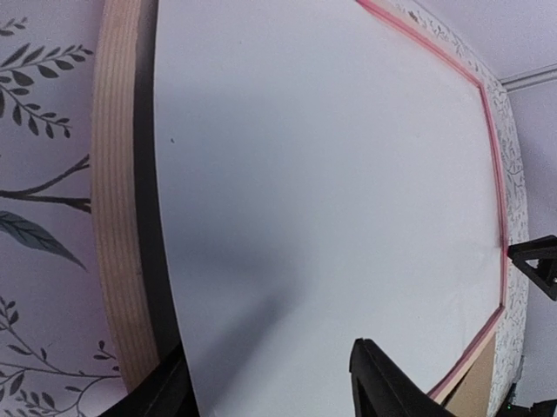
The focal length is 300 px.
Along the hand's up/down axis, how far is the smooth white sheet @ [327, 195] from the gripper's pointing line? Up: 30 millimetres
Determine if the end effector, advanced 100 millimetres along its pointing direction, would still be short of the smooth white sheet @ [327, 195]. No
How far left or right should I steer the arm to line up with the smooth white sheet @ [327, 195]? Right: 24 millimetres
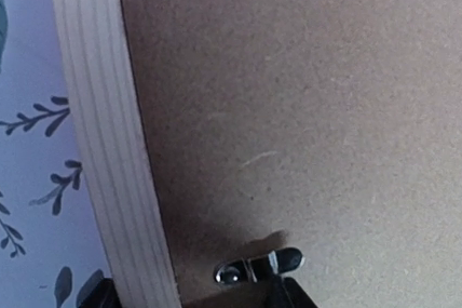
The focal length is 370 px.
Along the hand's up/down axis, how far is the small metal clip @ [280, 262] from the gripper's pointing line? Up: 5 millimetres
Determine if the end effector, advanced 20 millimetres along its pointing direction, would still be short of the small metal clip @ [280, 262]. No
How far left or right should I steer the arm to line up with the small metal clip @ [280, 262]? Right: 24 millimetres
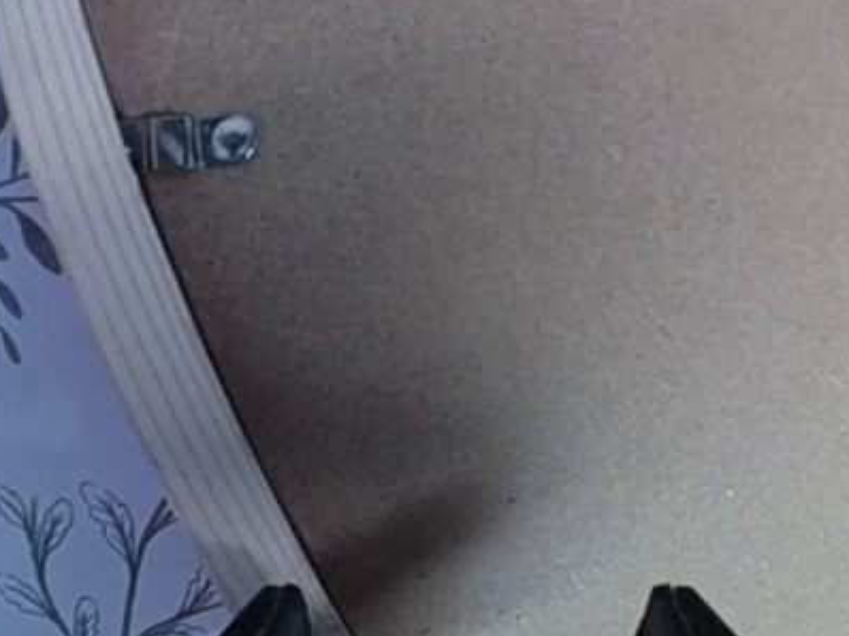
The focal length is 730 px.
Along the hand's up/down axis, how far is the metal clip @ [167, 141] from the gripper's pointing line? Up: 58 millimetres
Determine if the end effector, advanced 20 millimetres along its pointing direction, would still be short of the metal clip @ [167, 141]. Yes
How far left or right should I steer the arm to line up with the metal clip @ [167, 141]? Left: 48 millimetres
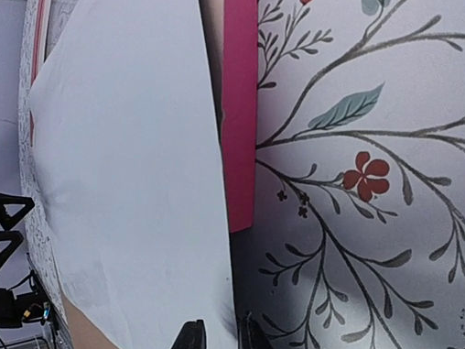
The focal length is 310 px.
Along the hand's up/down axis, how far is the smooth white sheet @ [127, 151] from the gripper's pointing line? Up: 21 millimetres
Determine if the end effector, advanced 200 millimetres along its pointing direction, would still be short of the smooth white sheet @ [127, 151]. No
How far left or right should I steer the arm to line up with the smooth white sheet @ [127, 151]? Left: 54 millimetres
